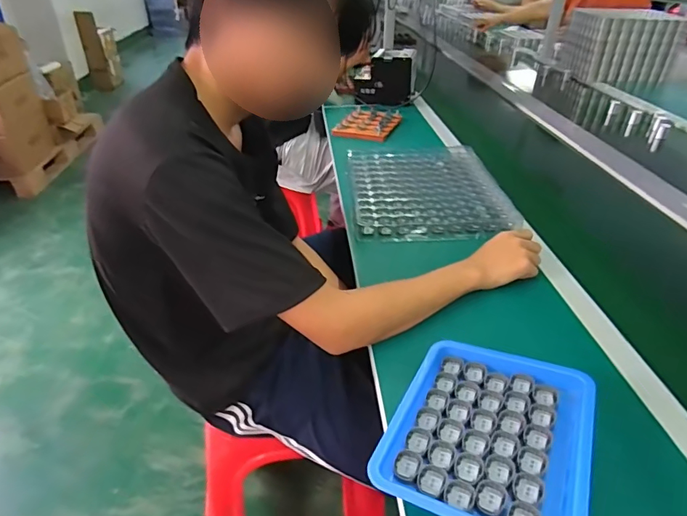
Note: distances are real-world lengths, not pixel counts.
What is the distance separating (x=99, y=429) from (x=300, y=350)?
87.9 cm

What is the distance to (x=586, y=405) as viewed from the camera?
0.45 metres

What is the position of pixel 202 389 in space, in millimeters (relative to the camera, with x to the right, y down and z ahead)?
(-217, 204, 709)

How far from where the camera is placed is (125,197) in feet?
1.82

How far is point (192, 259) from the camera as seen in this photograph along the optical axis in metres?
0.54

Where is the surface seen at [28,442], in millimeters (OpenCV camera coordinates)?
(-868, 510, 1264)

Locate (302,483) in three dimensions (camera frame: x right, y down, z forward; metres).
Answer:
(-0.103, 0.565, 1.149)

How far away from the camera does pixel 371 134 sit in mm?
1214

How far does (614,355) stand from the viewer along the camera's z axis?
23.38 inches

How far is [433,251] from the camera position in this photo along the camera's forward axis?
0.81 meters

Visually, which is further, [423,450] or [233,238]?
[233,238]

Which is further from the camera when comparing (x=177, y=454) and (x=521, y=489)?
(x=177, y=454)

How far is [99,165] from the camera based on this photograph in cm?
55.9

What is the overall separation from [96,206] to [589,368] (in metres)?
0.66

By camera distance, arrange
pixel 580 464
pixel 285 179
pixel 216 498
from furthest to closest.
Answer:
pixel 285 179, pixel 216 498, pixel 580 464

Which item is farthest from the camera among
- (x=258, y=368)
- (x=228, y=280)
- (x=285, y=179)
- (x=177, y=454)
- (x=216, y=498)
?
(x=285, y=179)

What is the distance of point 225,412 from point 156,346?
171 millimetres

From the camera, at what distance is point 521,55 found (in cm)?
218.5

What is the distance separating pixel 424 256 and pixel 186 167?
451 millimetres

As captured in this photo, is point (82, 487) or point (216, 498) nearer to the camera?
point (216, 498)

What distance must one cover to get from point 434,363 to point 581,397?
0.498ft

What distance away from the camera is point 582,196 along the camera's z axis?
6.009 ft

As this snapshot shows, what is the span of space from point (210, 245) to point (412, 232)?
0.41m
